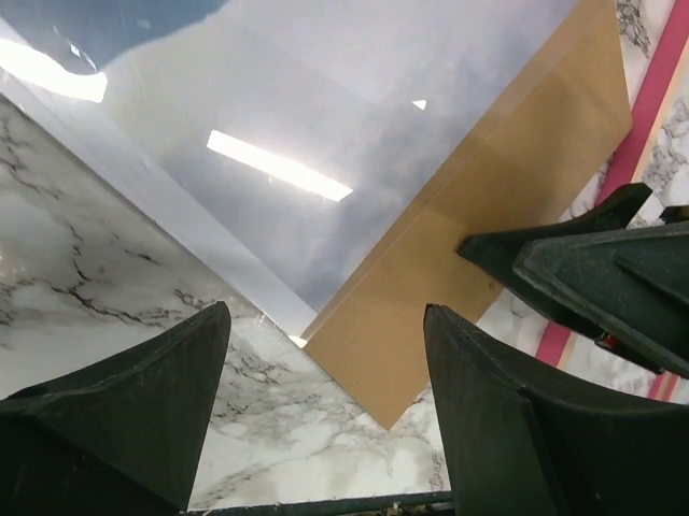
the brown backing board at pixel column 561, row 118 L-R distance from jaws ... Right: 5.9 inches.
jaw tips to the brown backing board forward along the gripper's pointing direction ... 6.7 inches.
